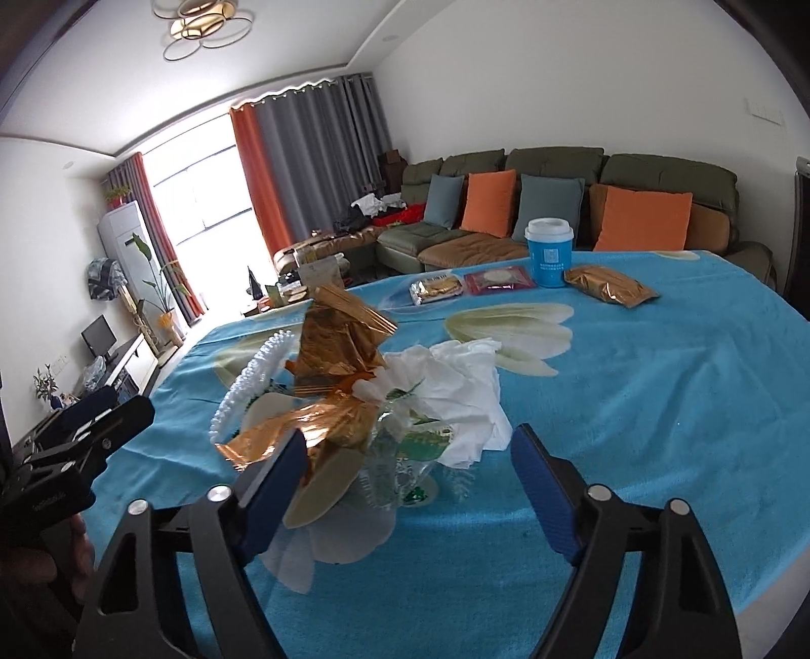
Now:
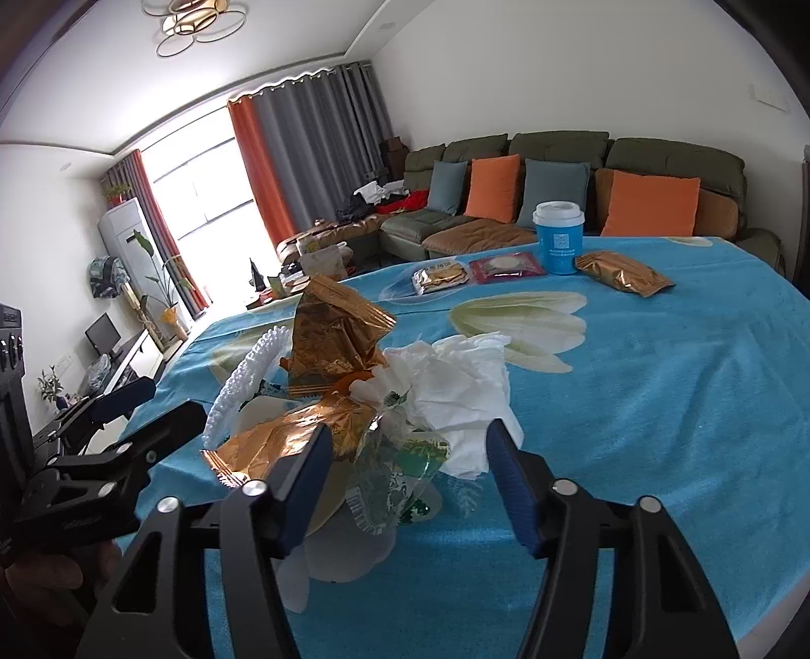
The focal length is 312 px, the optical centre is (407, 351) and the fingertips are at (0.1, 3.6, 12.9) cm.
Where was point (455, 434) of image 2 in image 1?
[452, 426]
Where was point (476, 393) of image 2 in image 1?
[469, 391]
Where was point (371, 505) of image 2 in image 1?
[376, 489]
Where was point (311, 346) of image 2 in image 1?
[316, 349]
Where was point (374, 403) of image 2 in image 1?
[376, 400]
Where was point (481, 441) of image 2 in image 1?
[474, 434]
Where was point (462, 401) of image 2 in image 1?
[457, 398]
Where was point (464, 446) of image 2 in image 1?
[459, 438]
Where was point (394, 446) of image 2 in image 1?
[394, 438]
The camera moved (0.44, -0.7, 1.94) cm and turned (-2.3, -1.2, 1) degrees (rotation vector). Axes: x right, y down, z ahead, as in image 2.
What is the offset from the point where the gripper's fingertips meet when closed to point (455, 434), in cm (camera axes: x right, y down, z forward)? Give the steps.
Match in image 1: (452, 426)
Lens distortion: small
With the camera's turn undone = (452, 426) rotated by (2.3, 1.2, -1) degrees = (459, 412)
Shift in y = 412 − 434 = -22 px
Pixels from centre = 412 − 351 = 61 px
Depth = (focal length × move down − pixels from centre × move ahead) / shift = (312 × (-0.7) − 61 × 1.94) / (-22) = (-218.4 − 118.34) / (-22) = -336.74 / (-22) = 15.3 cm
Right of the camera = (x − centre x) × depth / focal length = (455 − 407) × 15.3 / 312 = 2.4 cm
Down from the camera = (y − centre y) × depth / focal length = (434 − 351) × 15.3 / 312 = 4.1 cm
Offset = (right, down, depth) − fingertips = (2.4, 4.1, 15.3) − (0.1, 3.6, 12.9) = (2.3, 0.5, 2.4) cm
Would closing now pinch that exact spot? no
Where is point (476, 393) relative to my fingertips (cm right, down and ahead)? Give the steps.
Match in image 1: (469, 391)
Lens distortion: small
With the camera's turn undone = (469, 391) rotated by (2.3, 1.2, -1) degrees = (476, 377)
Shift in y = 377 − 393 = -16 px
Pixels from centre = 377 − 351 = 26 px
Depth = (focal length × move down − pixels from centre × move ahead) / shift = (312 × (-0.7) − 26 × 1.94) / (-16) = (-218.4 − 50.44) / (-16) = -268.84 / (-16) = 16.8 cm
Right of the camera = (x − centre x) × depth / focal length = (476 − 407) × 16.8 / 312 = 3.7 cm
Down from the camera = (y − centre y) × depth / focal length = (393 − 351) × 16.8 / 312 = 2.3 cm
Offset = (right, down, depth) − fingertips = (3.7, 2.3, 16.8) − (0.1, 3.6, 12.9) = (3.6, -1.3, 3.9) cm
Would closing now pinch that exact spot? no
